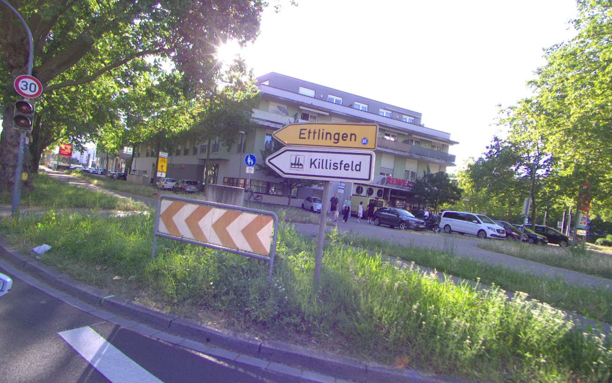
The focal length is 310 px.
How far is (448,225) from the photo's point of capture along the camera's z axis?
2656cm

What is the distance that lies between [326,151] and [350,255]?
1.98m

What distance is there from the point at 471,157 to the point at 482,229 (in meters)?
38.2

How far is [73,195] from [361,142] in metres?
28.7

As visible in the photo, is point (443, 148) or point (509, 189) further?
point (443, 148)

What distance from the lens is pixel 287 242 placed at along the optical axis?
651 cm

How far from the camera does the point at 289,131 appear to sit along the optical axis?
96.9 ft

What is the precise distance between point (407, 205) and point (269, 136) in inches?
832

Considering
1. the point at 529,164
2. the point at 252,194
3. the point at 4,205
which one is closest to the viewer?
the point at 4,205

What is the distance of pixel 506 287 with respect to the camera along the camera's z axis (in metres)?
6.77

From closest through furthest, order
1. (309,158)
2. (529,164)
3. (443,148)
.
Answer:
(309,158) → (529,164) → (443,148)

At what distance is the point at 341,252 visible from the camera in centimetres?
587

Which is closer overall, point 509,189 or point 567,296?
point 567,296

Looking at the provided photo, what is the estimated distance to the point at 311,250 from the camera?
6.18 metres

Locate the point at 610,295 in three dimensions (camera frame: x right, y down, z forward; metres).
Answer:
(6.31, 1.91, 6.55)

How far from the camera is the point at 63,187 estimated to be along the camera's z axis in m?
18.6

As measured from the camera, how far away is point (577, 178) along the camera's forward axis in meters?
22.2

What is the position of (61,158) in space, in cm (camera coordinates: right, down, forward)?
(-5297, -870, 6762)

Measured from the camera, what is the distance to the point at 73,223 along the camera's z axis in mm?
7023

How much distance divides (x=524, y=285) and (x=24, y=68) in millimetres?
17372

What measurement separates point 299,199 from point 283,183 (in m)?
4.93

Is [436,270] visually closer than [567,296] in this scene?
No

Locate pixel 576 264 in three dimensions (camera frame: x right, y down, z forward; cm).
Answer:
(1043, 242, 1221)
